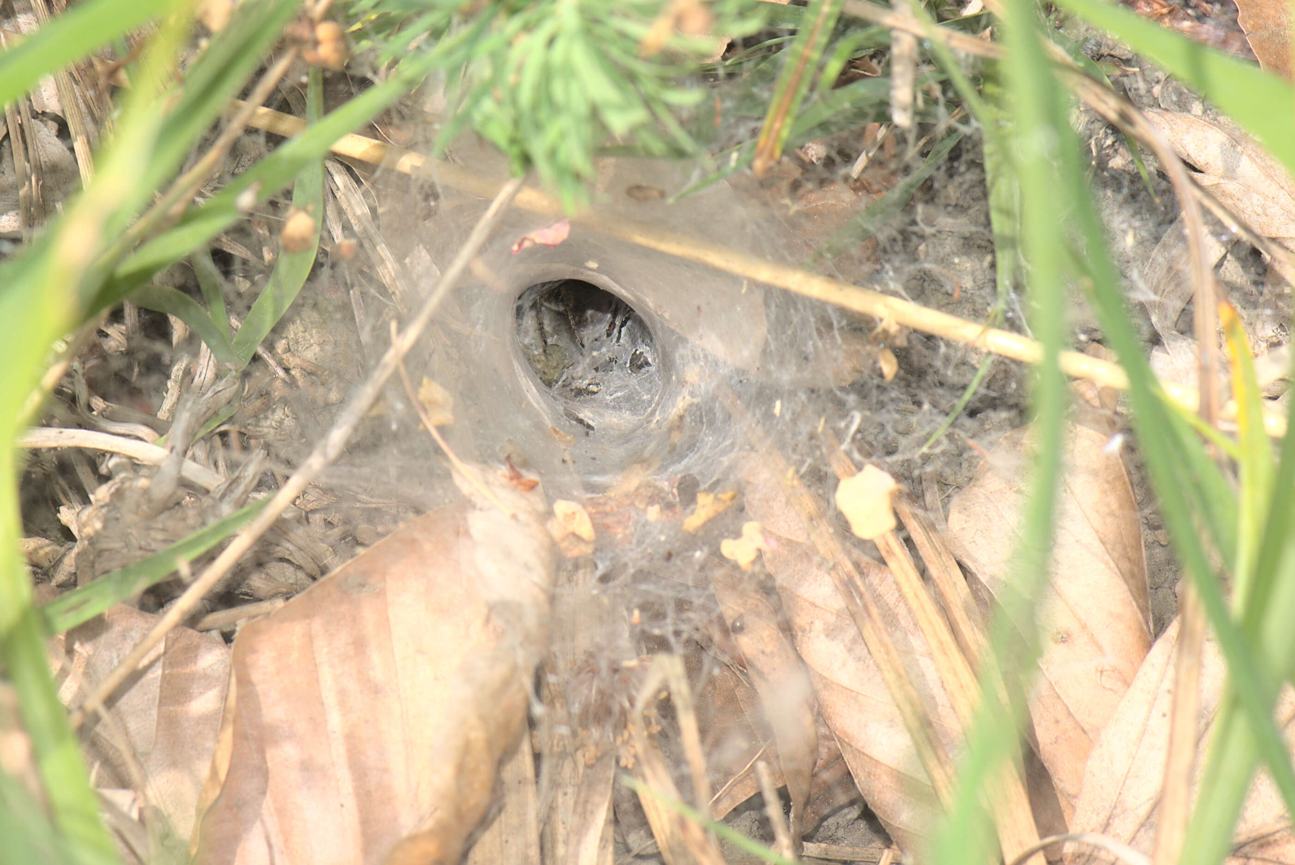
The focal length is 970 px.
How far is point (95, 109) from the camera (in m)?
0.15
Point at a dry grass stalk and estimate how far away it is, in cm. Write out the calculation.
Position in the image: (315, 459)
Opposite edges: (78, 727), (521, 183)
Size in pixels = √((521 - 78)² + (727 - 183)²) = 702 px
Real size ≈ 9.0 cm
Depth = focal length × real size / size in pixels = 970 × 9.0 / 702 = 12.4 cm
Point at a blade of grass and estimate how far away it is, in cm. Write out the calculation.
Position in the image: (261, 182)
Opposite edges: (92, 309), (434, 55)
Size in pixels = √((434 - 92)² + (309 - 55)²) = 426 px
Real size ≈ 4.8 cm
Depth = focal length × real size / size in pixels = 970 × 4.8 / 426 = 10.9 cm
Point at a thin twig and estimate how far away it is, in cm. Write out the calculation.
Position in the image: (753, 266)
Opposite edges: (255, 118), (1281, 429)
Size in pixels = √((1281 - 255)² + (429 - 118)²) = 1072 px
Real size ≈ 15.7 cm
Depth = focal length × real size / size in pixels = 970 × 15.7 / 1072 = 14.2 cm
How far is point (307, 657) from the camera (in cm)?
13.4
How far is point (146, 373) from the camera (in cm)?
15.9
